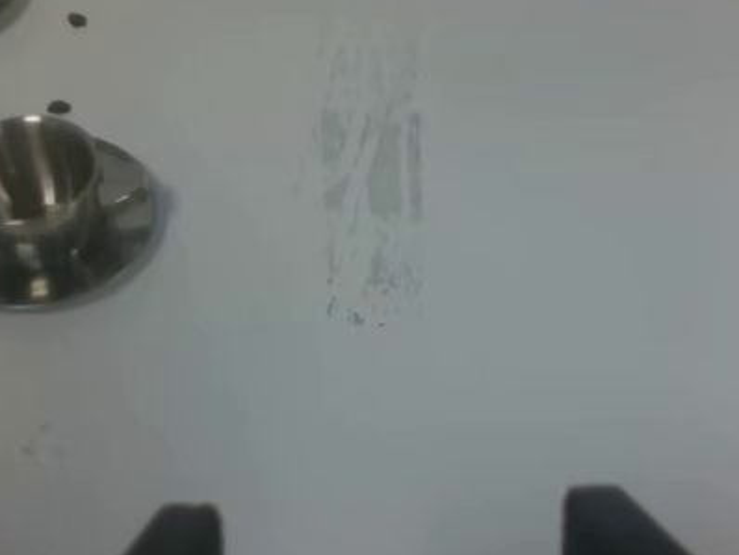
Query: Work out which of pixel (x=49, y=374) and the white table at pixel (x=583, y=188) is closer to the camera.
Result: Pixel (x=49, y=374).
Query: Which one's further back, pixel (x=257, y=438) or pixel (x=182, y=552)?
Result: Pixel (x=257, y=438).
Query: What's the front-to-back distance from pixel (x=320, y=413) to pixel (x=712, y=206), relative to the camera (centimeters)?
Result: 6.6 cm.
